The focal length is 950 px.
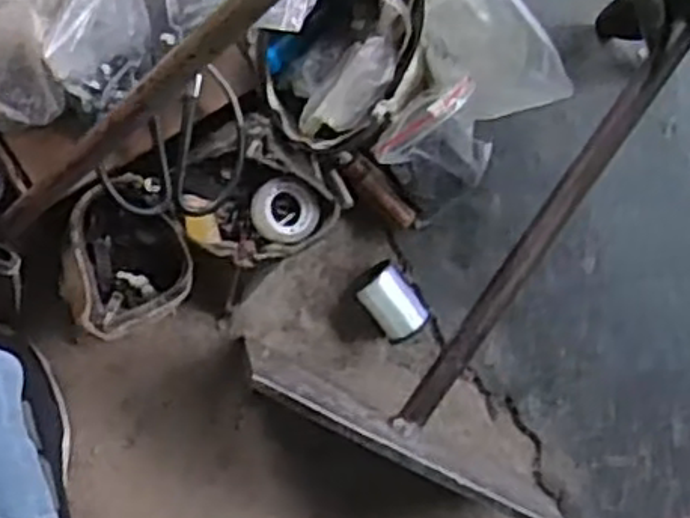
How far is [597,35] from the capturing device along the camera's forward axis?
713mm

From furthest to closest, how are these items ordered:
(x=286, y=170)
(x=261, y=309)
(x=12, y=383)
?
1. (x=261, y=309)
2. (x=286, y=170)
3. (x=12, y=383)

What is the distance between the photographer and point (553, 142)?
2.345ft

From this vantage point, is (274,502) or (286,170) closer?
(286,170)

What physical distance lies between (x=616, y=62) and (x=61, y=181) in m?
0.426

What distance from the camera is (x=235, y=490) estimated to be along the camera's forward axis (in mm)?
698

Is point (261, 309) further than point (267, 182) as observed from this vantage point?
Yes

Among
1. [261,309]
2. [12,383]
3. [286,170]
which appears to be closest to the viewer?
[12,383]

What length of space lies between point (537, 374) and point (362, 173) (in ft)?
0.684

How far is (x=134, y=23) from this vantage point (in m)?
0.567

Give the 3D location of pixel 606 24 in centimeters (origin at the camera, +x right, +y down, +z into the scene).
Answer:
(19.5, -17.6, 71.8)

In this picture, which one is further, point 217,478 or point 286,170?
point 217,478

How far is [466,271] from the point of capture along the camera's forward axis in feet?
2.381

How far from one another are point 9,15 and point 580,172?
1.214 ft

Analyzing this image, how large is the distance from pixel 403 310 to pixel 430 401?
66mm

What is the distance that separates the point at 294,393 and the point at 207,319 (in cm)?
10.8

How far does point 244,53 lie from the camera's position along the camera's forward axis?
0.605 m

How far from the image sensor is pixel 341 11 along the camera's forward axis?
0.644 m

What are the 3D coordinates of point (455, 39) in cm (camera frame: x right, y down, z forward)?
(7.9, -15.7, 68.2)

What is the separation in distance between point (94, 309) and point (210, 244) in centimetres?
8.4

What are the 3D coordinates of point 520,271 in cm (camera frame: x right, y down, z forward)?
(11.7, 0.8, 64.4)

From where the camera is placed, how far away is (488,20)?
68.1cm

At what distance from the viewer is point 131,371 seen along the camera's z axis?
0.664m
